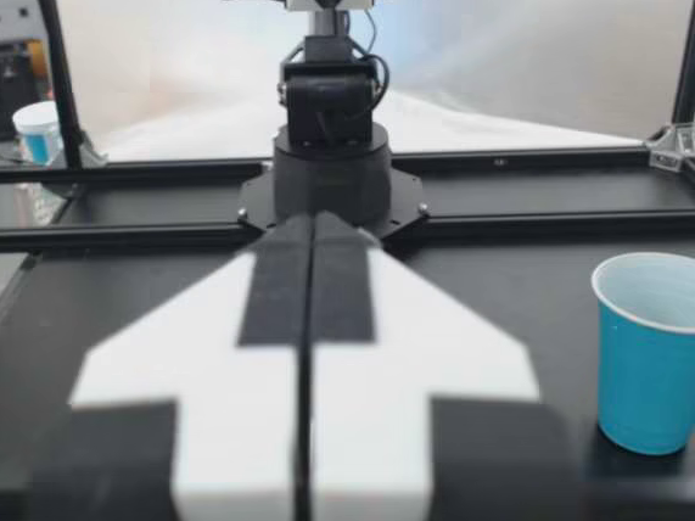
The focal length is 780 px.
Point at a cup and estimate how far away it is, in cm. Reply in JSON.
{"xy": [646, 352], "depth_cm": 49.8}
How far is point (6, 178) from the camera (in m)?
0.976
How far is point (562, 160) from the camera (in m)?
0.991
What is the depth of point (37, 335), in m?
0.688
